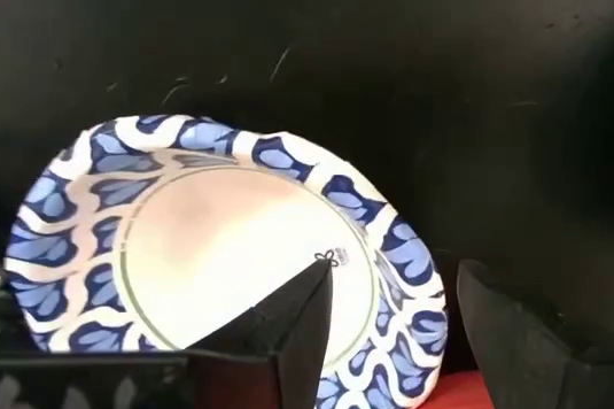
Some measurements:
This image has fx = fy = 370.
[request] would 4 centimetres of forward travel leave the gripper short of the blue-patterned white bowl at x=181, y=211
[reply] Yes
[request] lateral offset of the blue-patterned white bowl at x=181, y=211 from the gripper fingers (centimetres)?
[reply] 9.4 centimetres to the left
